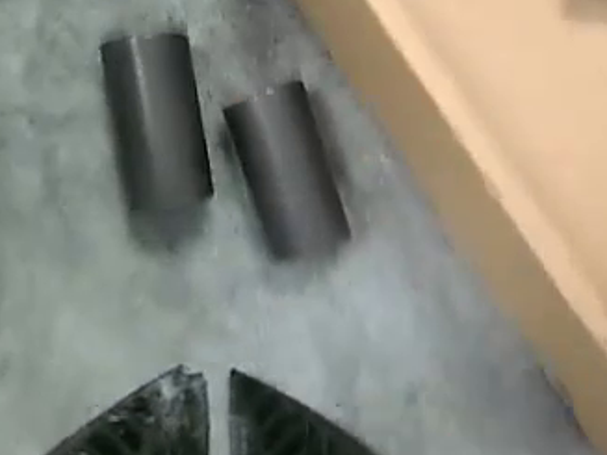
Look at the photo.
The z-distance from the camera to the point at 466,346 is 19.8 cm.
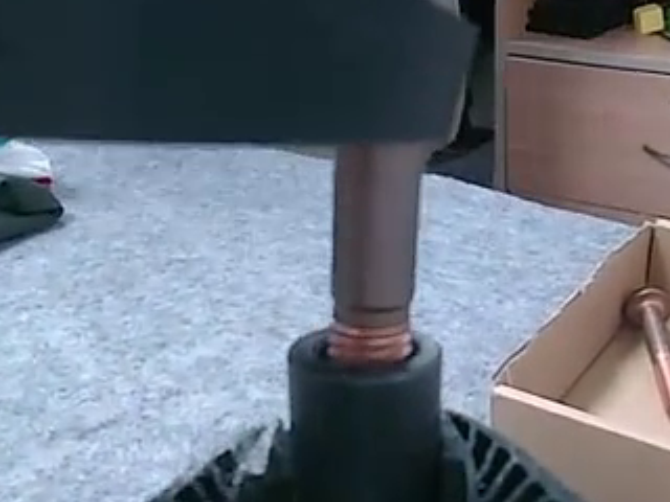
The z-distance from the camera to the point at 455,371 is 39.5 cm.
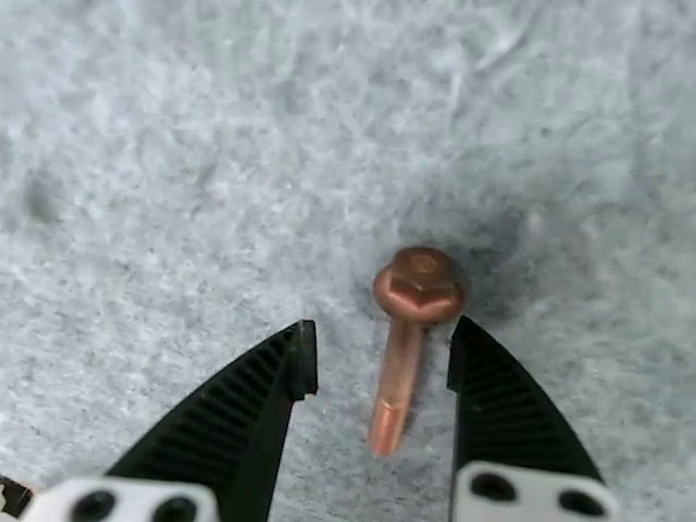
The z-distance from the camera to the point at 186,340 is 14.5 cm.
